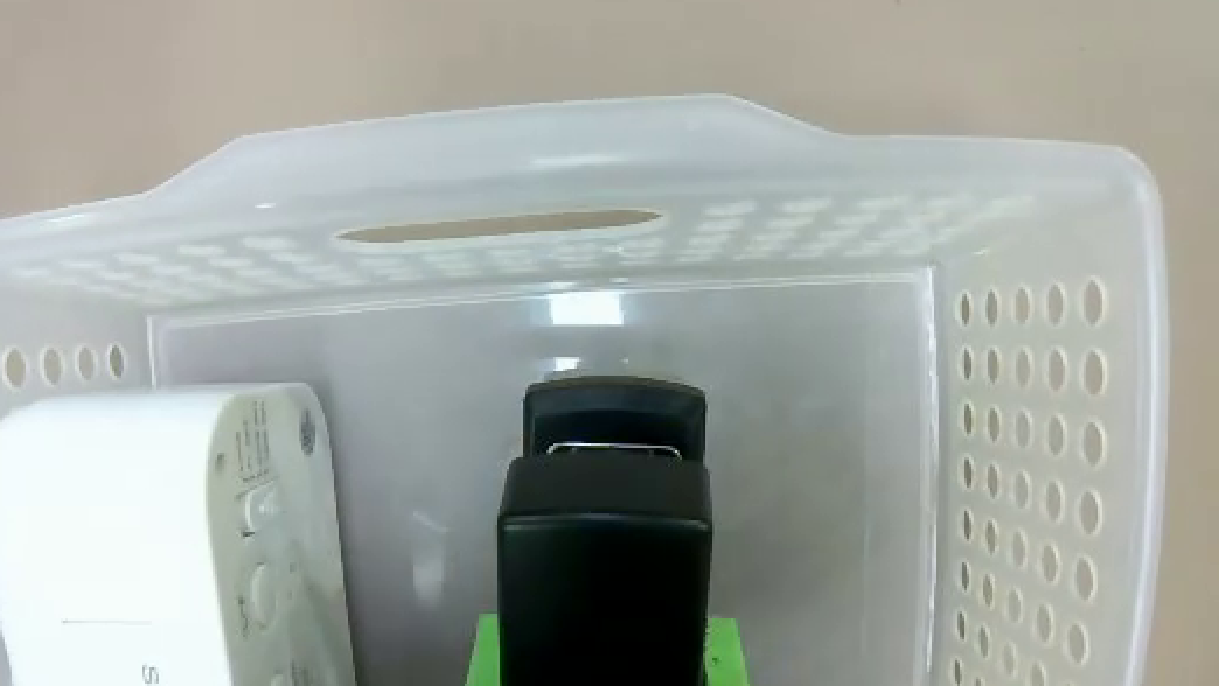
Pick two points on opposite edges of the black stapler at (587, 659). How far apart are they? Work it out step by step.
Actual span ≈ 2.7 cm
Endpoints: (500, 659), (704, 659)
Span in pixels = 704 − 500 = 204 px
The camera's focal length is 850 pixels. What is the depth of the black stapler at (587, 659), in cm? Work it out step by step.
Depth = focal length × actual span ÷ span in pixels = 850 × 2.7 ÷ 204 = 11.2 cm
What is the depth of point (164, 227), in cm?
12.8
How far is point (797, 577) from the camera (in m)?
0.195
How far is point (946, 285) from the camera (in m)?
0.180
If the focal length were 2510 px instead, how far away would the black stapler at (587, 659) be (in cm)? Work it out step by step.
Depth = focal length × actual span ÷ span in pixels = 2510 × 2.7 ÷ 204 = 33.2 cm
